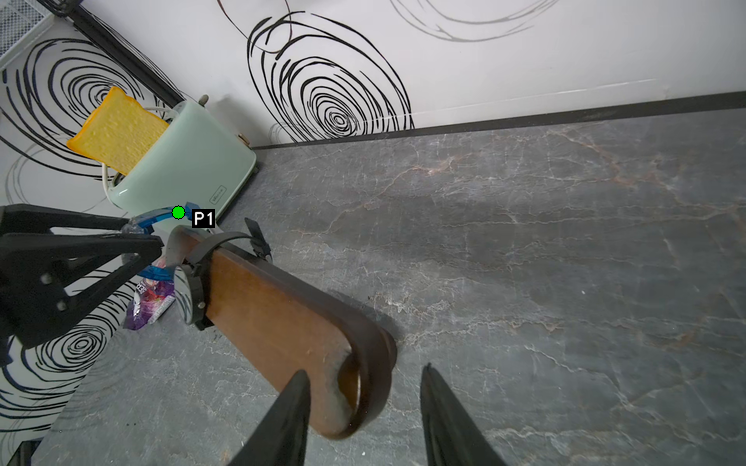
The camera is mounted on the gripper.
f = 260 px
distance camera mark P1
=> 240 millimetres
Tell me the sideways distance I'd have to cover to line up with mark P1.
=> left: 173 millimetres
